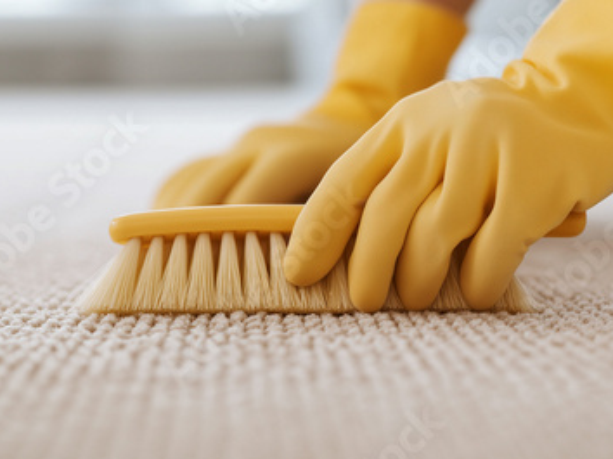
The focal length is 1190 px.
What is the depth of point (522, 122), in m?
0.458
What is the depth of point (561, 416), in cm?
36.1
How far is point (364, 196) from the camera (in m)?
0.475
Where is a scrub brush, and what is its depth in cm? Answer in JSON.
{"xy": [238, 267], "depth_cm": 49.4}
